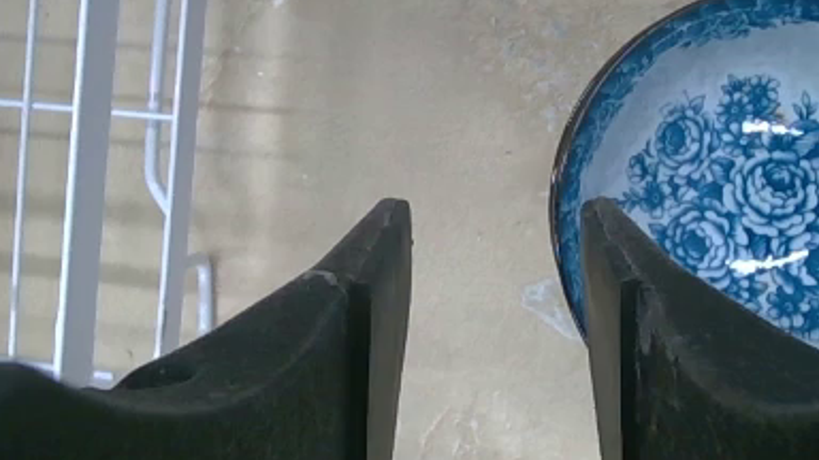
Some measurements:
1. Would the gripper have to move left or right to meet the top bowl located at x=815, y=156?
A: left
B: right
B
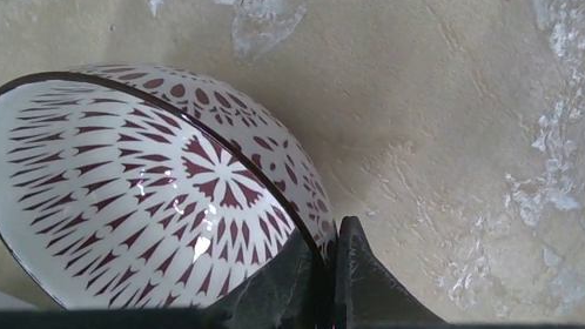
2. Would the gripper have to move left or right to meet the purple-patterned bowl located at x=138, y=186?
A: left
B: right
A
